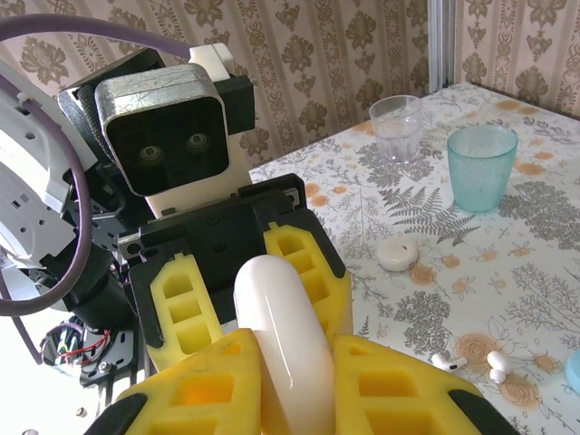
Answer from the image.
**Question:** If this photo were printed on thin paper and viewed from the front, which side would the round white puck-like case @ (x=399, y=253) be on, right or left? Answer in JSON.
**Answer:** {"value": "right"}

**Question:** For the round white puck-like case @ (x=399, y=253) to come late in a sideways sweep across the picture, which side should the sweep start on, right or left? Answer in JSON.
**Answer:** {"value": "left"}

